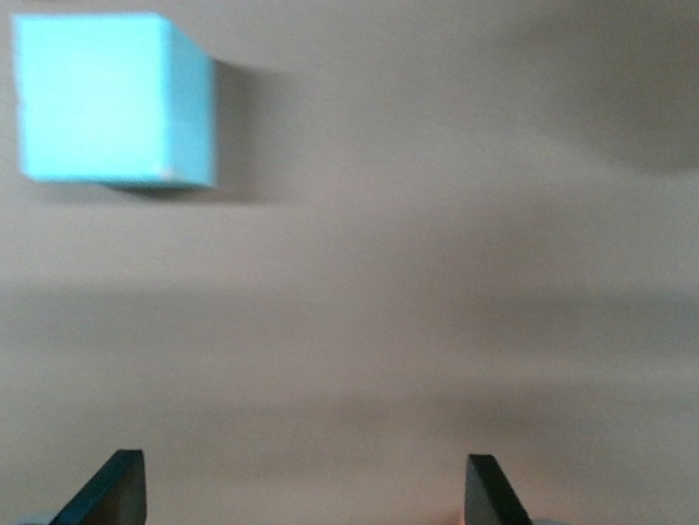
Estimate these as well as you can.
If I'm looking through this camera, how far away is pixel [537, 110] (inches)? 10.1 in
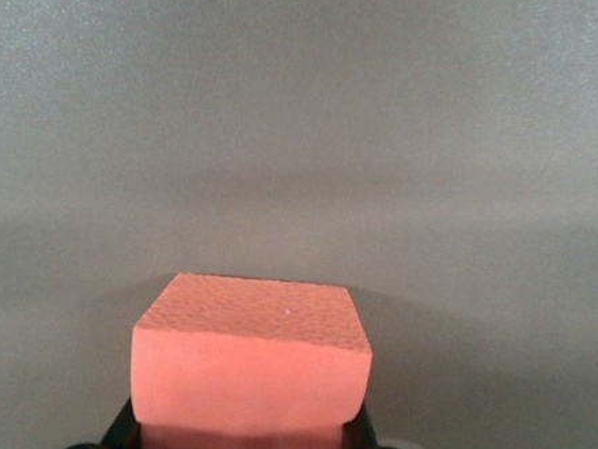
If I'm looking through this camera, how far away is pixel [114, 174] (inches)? 7.1 in
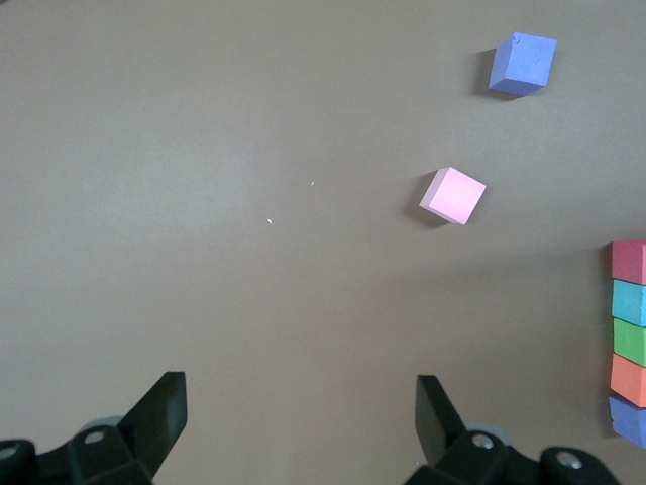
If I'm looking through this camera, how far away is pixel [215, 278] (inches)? 24.7 in
